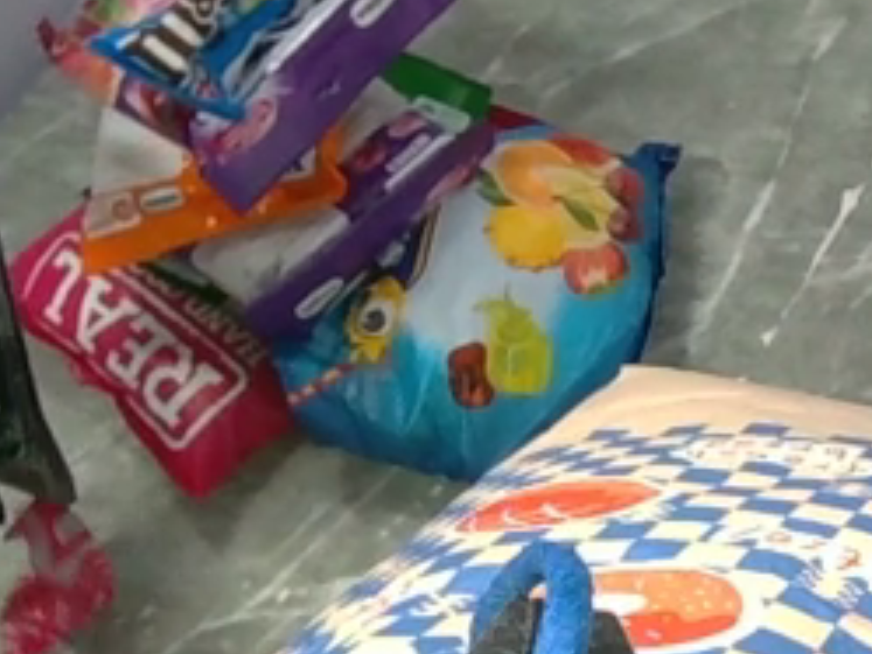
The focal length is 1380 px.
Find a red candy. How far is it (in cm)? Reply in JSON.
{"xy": [187, 372], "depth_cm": 63.2}
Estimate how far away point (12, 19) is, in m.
0.842
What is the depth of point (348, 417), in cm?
59.4
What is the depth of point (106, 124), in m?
0.619
